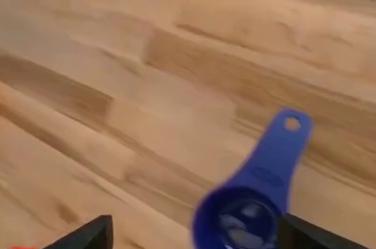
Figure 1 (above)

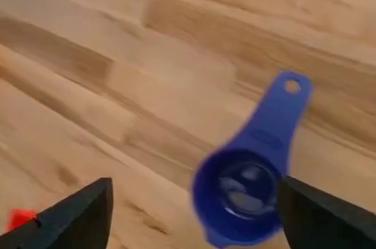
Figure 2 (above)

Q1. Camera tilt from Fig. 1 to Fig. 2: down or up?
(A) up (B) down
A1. B

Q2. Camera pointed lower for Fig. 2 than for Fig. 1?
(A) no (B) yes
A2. B

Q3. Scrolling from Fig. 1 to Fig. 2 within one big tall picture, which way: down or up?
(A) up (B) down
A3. B

